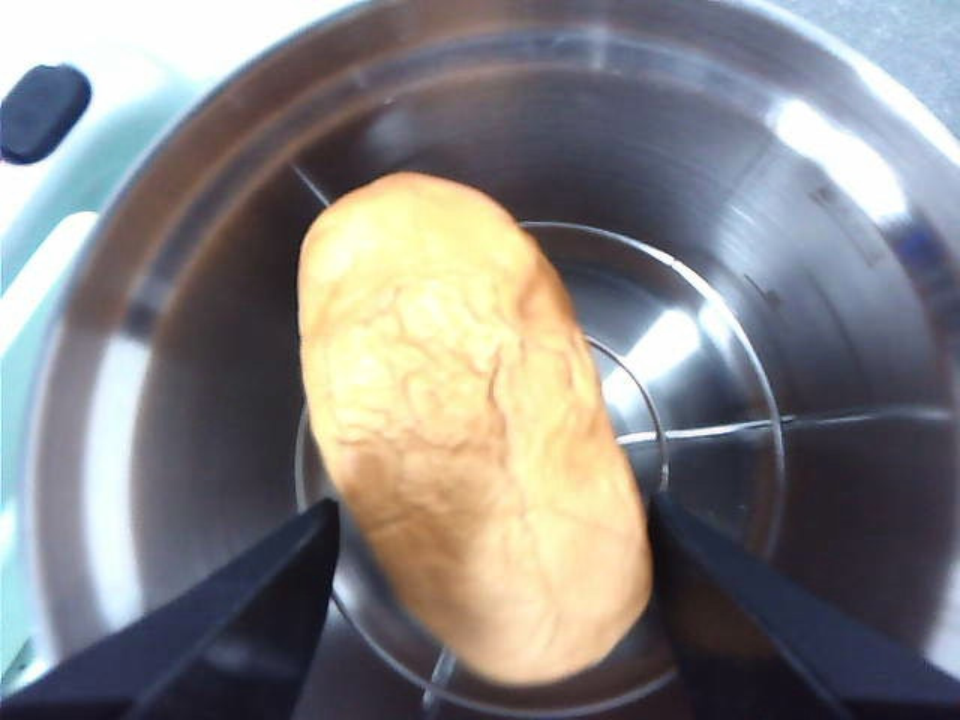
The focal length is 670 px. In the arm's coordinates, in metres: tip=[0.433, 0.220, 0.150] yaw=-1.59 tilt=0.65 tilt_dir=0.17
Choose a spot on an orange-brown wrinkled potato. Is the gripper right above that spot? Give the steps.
Orange-brown wrinkled potato: at (477, 465)
Spot straight below the gripper: (497, 520)
Gap right in the picture ≈ 0.000 m
Gap up in the picture ≈ 0.007 m
Picture right, in the arm's axes = (cos(yaw), sin(yaw)) = (cos(-1.59), sin(-1.59)) = (-0.019, -1.000)
Picture up, in the arm's axes = (-sin(yaw), cos(yaw)) = (1.000, -0.019)
Move = gap right × picture right + gap up × picture up = 0.000 × (-0.019, -1.000) + 0.007 × (1.000, -0.019) = (0.007, 0.000) m
Target = tip + move = (0.433, 0.220) + (0.007, 0.000) = (0.440, 0.220) m
Distance to move = √(0.007² + 0.000²) = 0.007 m
Lined up (within 0.02 m)? 0.007 < 0.02, so yes
